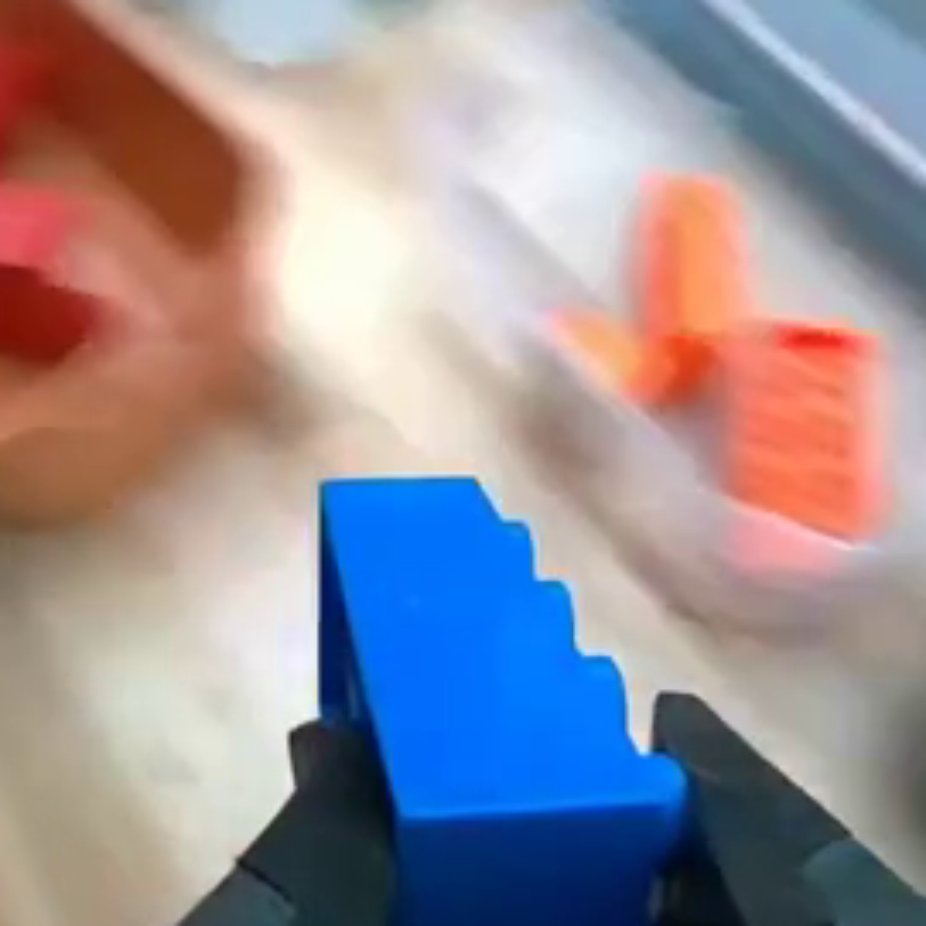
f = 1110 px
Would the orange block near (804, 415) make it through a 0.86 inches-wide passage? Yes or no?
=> No
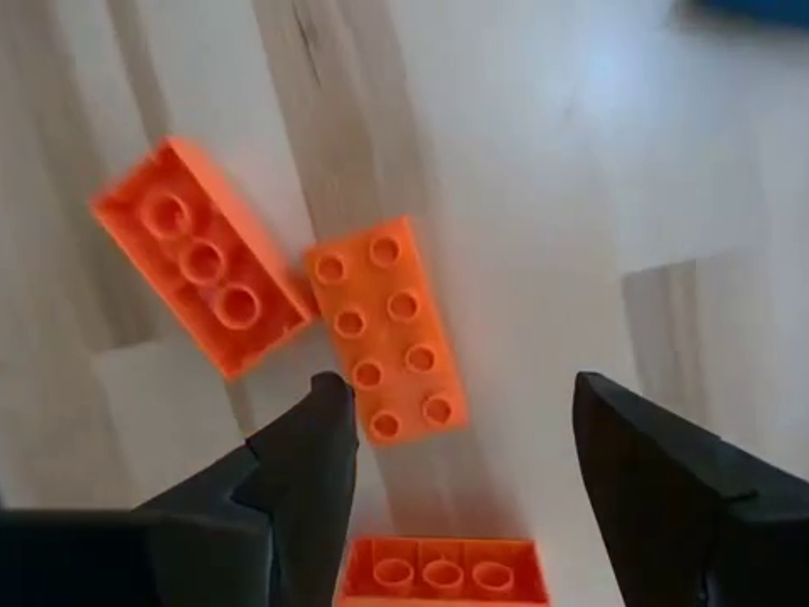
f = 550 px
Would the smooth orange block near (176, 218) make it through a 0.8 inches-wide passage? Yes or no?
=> No
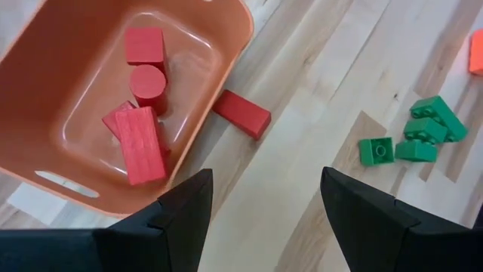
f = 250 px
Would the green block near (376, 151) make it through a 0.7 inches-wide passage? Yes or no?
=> No
